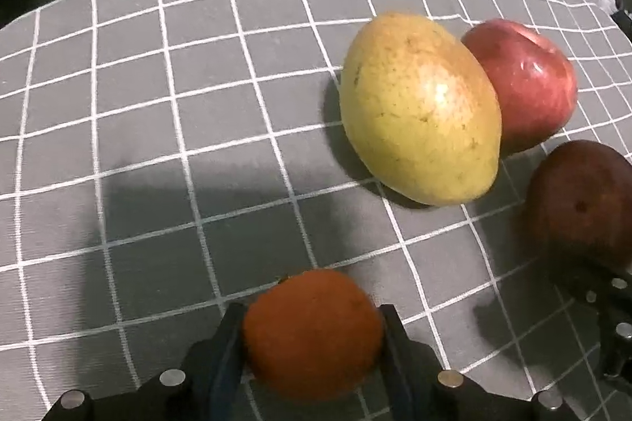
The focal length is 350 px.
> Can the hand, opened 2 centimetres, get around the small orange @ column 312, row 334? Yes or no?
no
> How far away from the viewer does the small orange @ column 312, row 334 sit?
8.8 centimetres
